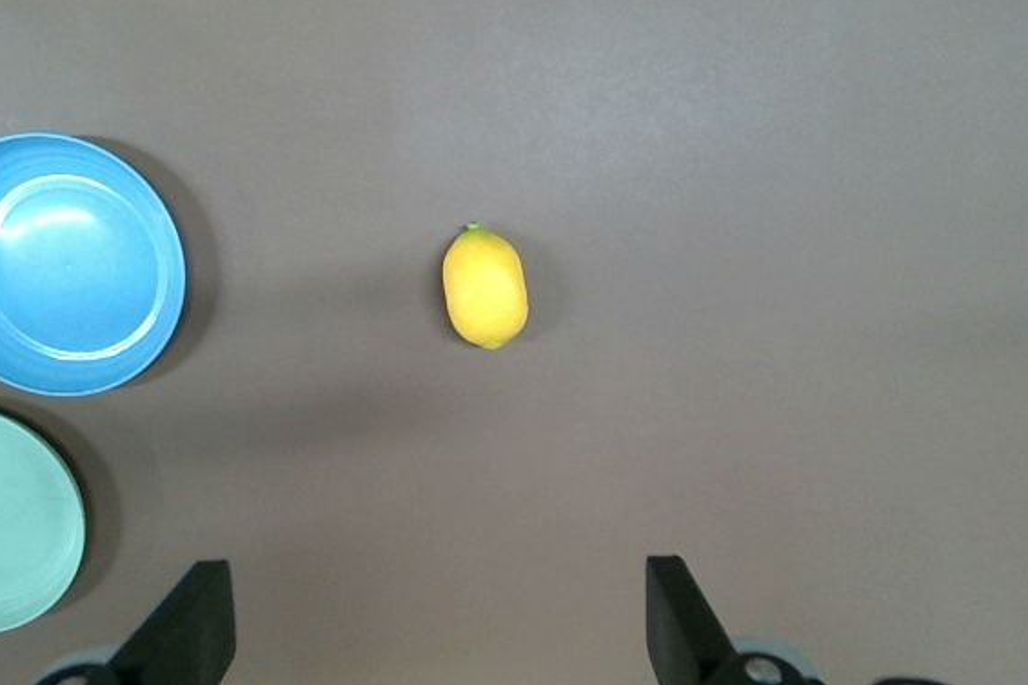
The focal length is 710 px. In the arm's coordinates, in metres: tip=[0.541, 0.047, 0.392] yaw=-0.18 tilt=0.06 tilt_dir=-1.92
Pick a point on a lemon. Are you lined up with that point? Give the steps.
Lemon: pixel (485, 289)
Going straight down, the gripper lands at: (472, 313)
Gap right in the picture ≈ 0.009 m
Gap up in the picture ≈ 0.017 m
Picture right, in the arm's axes = (cos(yaw), sin(yaw)) = (cos(-0.18), sin(-0.18)) = (0.984, -0.179)
Picture up, in the arm's axes = (-sin(yaw), cos(yaw)) = (0.179, 0.984)
Move = gap right * picture right + gap up * picture up = 0.009 * (0.984, -0.179) + 0.017 * (0.179, 0.984) = (0.012, 0.015) m
New position = tip + move = (0.541, 0.047) + (0.012, 0.015) = (0.553, 0.062) m
Distance to move = sqrt(0.012^2 + 0.015^2) = 0.019 m
Lined up (within 0.02 m)? 0.019 < 0.02, so yes
